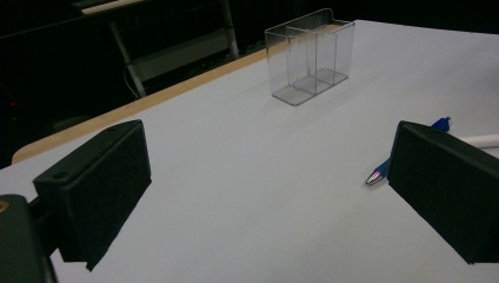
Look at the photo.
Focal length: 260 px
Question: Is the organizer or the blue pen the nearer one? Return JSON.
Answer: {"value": "blue pen"}

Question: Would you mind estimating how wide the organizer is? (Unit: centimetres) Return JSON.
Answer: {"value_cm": 12.2}

